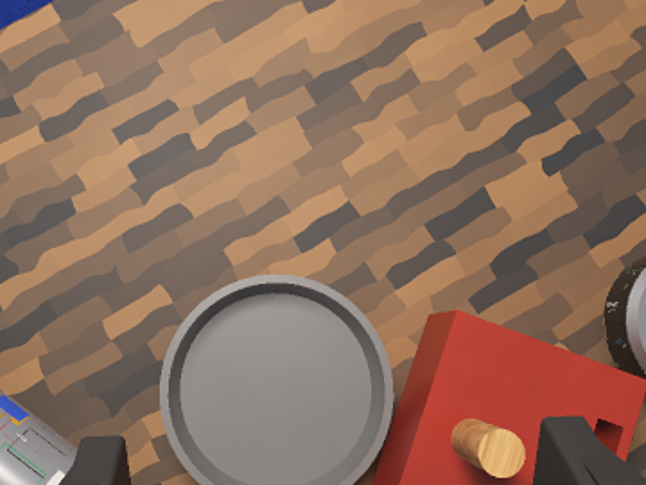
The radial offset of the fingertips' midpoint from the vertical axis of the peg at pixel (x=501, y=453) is 9.4 cm.
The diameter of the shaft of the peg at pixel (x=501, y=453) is 2.0 cm.
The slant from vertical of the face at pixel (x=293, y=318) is 90°.
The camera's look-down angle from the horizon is 81°.
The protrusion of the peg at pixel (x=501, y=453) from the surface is 4.4 cm.
